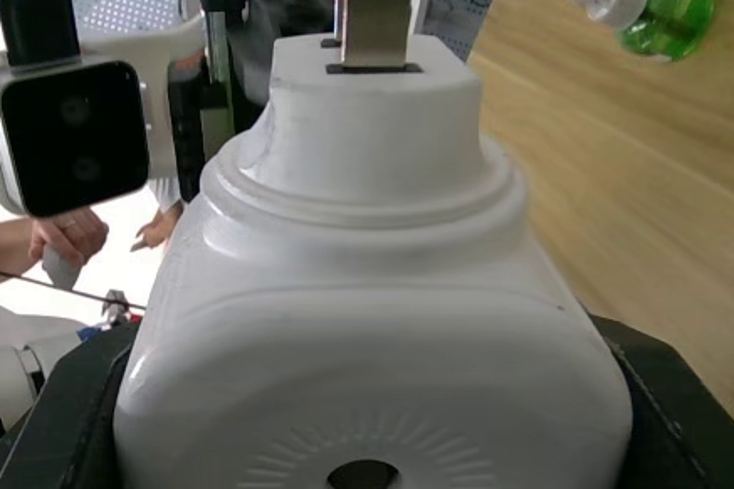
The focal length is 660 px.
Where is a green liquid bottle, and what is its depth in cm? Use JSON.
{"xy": [657, 15], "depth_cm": 36.6}
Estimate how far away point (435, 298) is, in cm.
6.5
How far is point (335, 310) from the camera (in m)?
0.06
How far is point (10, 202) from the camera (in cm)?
19.3
